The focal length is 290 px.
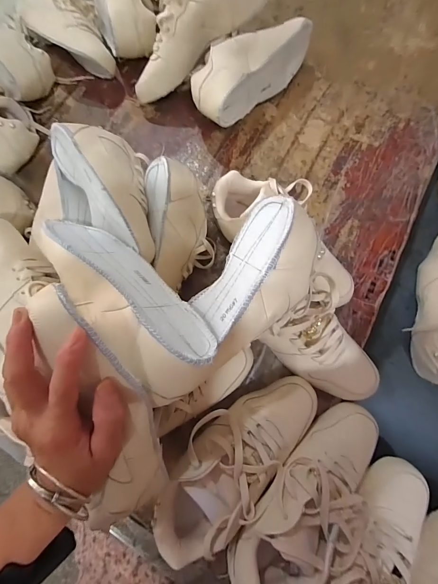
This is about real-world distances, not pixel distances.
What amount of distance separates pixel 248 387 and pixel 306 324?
0.13 meters

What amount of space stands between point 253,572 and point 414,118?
2.382 feet

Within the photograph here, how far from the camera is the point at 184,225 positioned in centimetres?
38.8

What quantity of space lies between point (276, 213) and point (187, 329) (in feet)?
0.47

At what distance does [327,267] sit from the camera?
0.41m

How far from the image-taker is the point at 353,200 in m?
0.49

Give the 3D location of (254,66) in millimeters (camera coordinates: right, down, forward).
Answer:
(57, -357, 461)

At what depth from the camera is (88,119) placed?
1.813ft

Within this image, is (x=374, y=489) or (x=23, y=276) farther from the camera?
(x=374, y=489)

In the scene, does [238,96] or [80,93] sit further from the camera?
[80,93]

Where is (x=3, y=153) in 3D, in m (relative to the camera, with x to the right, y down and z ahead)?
(-0.351, -0.226, 0.474)

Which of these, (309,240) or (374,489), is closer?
(309,240)

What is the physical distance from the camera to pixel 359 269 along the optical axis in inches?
18.08

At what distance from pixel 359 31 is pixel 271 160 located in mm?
348

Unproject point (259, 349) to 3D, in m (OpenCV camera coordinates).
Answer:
(0.059, 0.085, 0.431)

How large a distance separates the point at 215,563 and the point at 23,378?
0.34 metres

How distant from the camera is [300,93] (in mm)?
551

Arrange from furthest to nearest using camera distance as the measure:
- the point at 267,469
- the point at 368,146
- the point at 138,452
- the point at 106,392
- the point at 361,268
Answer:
the point at 368,146 > the point at 361,268 > the point at 267,469 > the point at 138,452 > the point at 106,392

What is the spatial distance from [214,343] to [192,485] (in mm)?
177

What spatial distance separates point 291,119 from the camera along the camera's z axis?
0.54m

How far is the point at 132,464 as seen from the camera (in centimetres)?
26.2

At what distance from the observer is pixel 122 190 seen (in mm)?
367

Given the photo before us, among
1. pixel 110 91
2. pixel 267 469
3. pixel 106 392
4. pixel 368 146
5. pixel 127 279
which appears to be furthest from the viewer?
pixel 110 91
